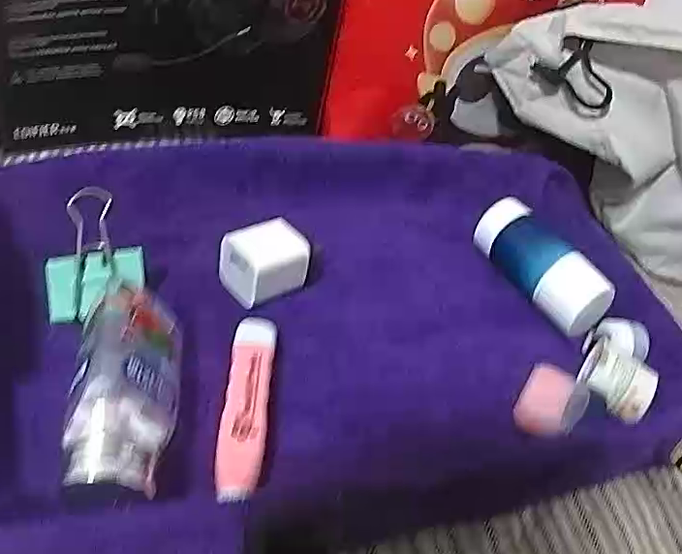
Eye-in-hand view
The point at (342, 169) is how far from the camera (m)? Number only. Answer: 0.329
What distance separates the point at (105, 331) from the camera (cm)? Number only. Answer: 18.3
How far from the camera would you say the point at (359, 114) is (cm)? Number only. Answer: 39.4
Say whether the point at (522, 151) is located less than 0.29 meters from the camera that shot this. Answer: Nope.
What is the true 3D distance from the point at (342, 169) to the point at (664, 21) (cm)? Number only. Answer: 22.0
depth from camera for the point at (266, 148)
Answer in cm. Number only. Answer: 31.2
